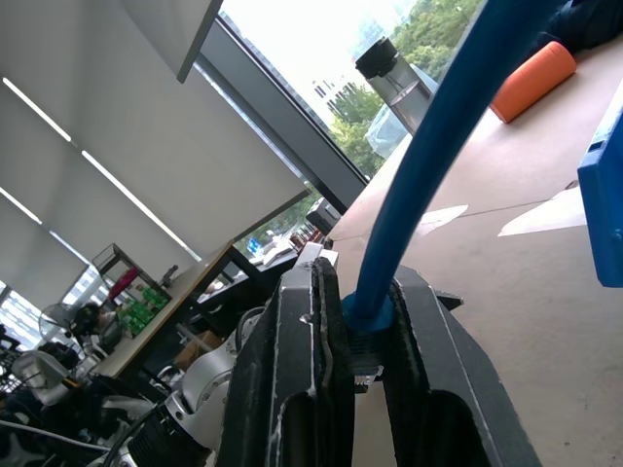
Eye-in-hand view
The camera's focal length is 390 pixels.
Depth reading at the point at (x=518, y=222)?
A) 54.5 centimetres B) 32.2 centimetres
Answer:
B
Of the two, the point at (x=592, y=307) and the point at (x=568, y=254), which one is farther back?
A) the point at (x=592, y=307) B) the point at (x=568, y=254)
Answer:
B
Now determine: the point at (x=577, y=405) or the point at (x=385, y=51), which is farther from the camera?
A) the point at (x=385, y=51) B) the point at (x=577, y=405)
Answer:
A
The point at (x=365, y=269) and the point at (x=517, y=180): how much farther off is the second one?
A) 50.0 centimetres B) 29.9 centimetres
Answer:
B
